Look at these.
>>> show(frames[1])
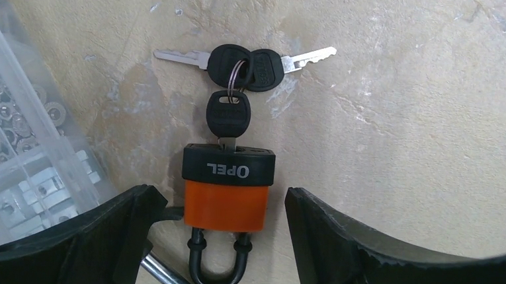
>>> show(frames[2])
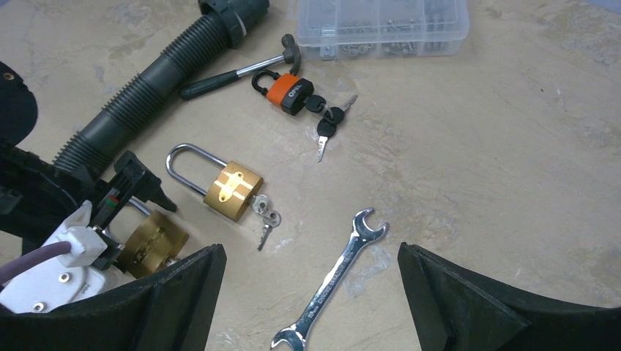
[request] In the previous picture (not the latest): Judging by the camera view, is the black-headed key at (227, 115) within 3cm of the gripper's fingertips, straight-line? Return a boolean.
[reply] false
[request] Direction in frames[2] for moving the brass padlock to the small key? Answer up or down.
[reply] up
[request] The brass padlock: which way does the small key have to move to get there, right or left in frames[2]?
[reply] left
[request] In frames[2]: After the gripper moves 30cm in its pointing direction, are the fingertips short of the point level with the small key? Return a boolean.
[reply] false
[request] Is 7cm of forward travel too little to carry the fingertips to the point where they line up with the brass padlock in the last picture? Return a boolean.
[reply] true
